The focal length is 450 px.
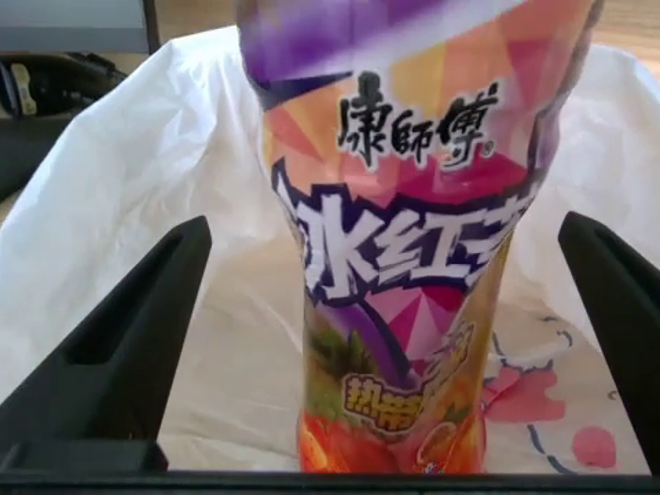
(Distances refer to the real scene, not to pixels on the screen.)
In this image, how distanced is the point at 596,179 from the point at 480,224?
0.326 ft

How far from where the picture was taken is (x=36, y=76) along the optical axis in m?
0.494

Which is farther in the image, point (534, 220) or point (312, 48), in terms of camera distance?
point (534, 220)

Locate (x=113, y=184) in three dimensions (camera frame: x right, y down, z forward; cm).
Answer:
(-6.9, -2.0, 15.0)

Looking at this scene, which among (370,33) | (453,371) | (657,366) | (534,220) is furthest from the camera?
(534,220)

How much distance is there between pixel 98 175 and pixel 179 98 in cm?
4.0

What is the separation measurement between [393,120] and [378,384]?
0.064 meters

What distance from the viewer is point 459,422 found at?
0.406ft

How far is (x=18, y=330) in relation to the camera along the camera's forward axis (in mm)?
119

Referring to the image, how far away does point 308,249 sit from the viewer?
0.088 meters

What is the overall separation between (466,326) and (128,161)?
0.121 m

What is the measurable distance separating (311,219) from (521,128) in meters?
0.038

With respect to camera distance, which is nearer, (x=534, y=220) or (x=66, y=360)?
(x=66, y=360)

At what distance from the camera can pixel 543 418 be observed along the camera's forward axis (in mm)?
179

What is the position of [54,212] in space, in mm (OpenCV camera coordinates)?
(-78, -10, 133)

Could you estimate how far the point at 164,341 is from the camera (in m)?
0.094

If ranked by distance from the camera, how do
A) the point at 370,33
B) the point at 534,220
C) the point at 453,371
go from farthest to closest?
the point at 534,220
the point at 453,371
the point at 370,33

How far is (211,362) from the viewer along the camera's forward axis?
19.6 cm

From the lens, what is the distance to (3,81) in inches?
19.71

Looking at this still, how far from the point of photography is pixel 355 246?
0.081 meters

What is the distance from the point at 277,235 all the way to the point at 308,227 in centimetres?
14.4

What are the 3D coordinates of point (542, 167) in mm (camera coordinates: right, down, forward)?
(37, -14, 78)

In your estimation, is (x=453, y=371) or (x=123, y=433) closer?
(x=123, y=433)
